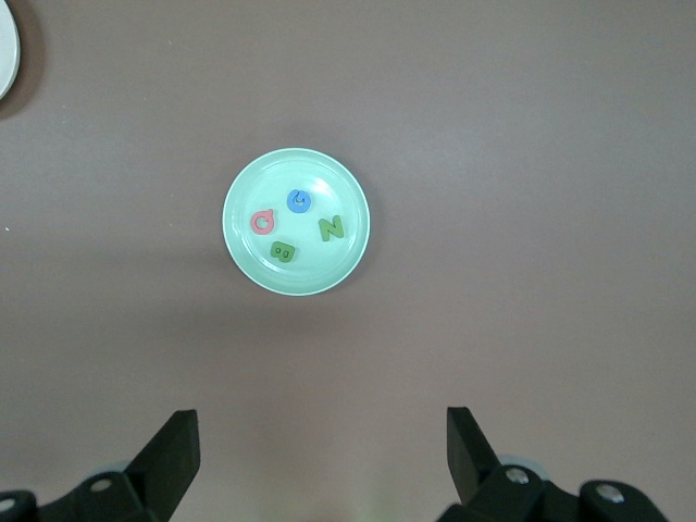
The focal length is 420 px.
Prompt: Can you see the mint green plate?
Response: yes

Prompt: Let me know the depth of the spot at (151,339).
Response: 0.622 m

